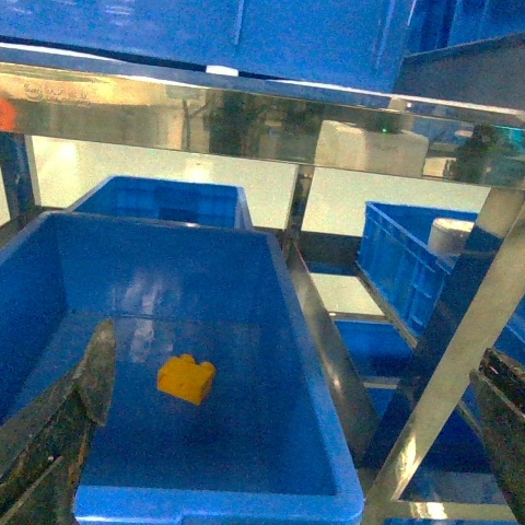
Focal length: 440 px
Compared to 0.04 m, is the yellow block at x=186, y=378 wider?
Yes.
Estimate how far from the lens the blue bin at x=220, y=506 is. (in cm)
Roughly 26.5 cm from the viewpoint.
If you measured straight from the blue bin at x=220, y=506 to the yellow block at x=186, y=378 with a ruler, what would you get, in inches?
approx 12.3 in
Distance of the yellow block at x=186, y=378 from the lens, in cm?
That's 56.9 cm.
